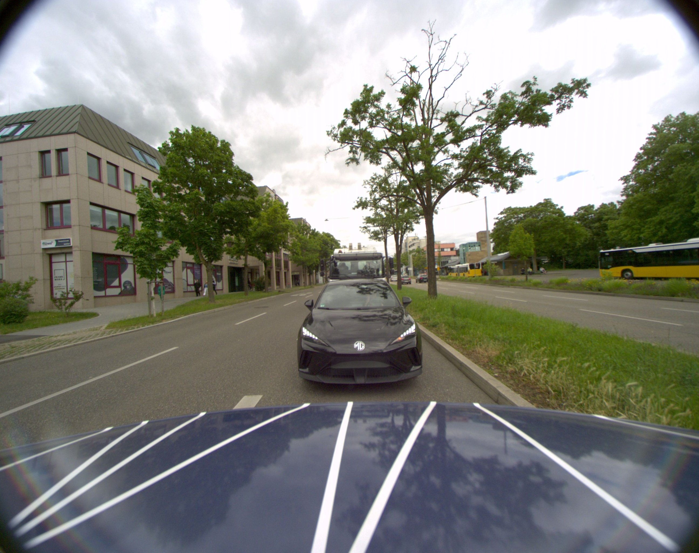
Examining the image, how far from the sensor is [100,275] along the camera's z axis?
1675cm

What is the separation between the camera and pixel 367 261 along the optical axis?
933 centimetres

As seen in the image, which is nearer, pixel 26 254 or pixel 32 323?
pixel 32 323

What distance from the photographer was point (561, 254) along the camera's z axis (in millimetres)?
59016

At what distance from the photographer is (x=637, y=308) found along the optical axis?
33.1 ft

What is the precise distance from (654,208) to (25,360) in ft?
136

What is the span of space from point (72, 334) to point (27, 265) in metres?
12.2

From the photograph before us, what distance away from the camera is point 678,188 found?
2251 centimetres

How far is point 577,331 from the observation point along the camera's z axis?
18.8 ft

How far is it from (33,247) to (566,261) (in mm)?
87795

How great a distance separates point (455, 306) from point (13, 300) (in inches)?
827

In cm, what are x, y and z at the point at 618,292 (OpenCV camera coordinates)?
(1518, 77, 1393)

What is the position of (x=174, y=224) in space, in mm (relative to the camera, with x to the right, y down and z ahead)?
(-12099, -3750, 16821)

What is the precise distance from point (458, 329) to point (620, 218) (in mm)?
31803

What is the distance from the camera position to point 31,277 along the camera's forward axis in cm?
1568

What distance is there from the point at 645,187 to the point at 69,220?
5116 centimetres

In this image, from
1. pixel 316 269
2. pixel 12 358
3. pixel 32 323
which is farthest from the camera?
pixel 316 269

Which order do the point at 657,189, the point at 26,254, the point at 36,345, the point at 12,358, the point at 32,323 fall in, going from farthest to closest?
the point at 657,189
the point at 26,254
the point at 32,323
the point at 36,345
the point at 12,358

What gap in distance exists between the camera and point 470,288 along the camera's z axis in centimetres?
2471

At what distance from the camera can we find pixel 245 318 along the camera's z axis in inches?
445

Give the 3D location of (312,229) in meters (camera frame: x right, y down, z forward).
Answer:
(-8.04, -10.32, 50.97)

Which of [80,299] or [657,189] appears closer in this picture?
[80,299]

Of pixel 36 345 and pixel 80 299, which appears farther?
pixel 80 299
